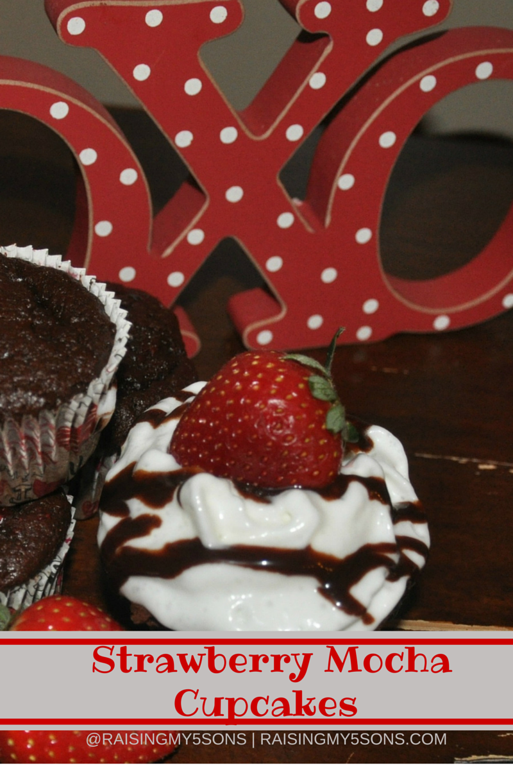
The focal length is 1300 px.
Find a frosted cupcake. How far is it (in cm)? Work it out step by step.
Location: (262, 507)
Endpoints: (103, 493), (426, 523)
Span in the image = sqrt((426 - 103)^2 + (523 - 493)^2) = 324 px
Real span ≈ 6.8 cm
Depth = focal length * real span / span in the image = 1300 * 6.8 / 324 = 27.3 cm
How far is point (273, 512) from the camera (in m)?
0.272
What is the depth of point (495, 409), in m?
0.379
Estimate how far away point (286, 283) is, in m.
0.380
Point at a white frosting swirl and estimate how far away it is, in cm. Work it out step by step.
Location: (271, 530)
Endpoints: (100, 528), (426, 549)
Span in the image = sqrt((426 - 100)^2 + (549 - 528)^2) = 327 px
Real span ≈ 6.8 cm
Depth = focal length * real span / span in the image = 1300 * 6.8 / 327 = 27.0 cm
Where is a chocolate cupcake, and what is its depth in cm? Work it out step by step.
Location: (137, 382)
Endpoints: (88, 516), (162, 305)
Span in the image = sqrt((162 - 88)^2 + (516 - 305)^2) = 224 px
Real span ≈ 5.6 cm
Depth = focal length * real span / span in the image = 1300 * 5.6 / 224 = 32.5 cm
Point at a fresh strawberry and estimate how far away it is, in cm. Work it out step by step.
Location: (266, 422)
Endpoints: (174, 436), (343, 411)
Span in the image = sqrt((343 - 174)^2 + (436 - 411)^2) = 171 px
Real span ≈ 3.6 cm
Depth = focal length * real span / span in the image = 1300 * 3.6 / 171 = 27.4 cm
